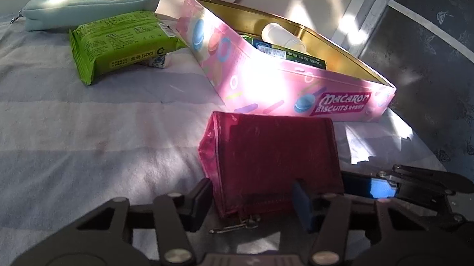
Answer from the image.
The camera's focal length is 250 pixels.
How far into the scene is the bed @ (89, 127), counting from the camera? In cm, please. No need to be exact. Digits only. 17
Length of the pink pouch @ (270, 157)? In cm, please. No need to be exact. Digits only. 10
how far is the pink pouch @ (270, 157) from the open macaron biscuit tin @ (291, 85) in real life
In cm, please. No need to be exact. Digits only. 12
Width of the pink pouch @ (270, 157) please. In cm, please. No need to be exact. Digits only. 6
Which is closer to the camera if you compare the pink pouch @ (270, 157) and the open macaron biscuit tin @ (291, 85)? pink pouch
